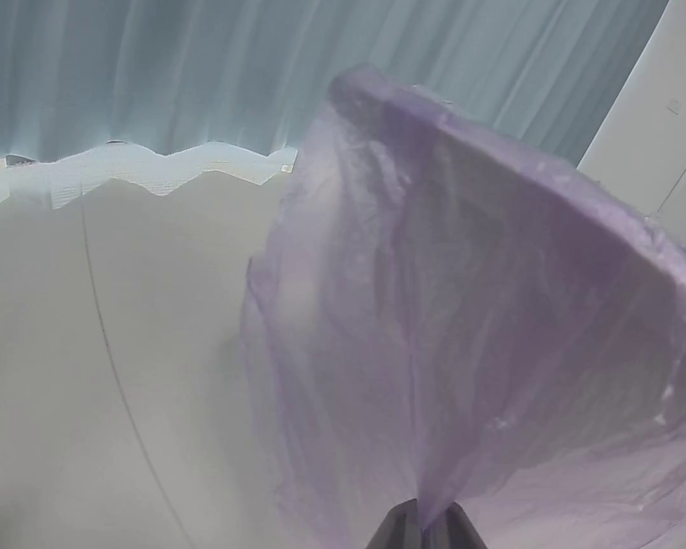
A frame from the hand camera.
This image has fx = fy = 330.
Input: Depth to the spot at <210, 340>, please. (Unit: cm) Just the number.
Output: 31.5
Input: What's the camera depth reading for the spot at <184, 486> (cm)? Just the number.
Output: 19.6
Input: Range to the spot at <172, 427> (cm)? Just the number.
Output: 23.1
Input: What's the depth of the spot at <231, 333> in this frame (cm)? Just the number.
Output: 32.9
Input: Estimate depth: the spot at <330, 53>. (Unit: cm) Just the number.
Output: 71.9
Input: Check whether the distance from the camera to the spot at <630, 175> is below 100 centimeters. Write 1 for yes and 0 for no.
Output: 0
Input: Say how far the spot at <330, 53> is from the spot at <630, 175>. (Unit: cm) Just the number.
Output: 186.3
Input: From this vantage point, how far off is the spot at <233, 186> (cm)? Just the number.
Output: 62.8
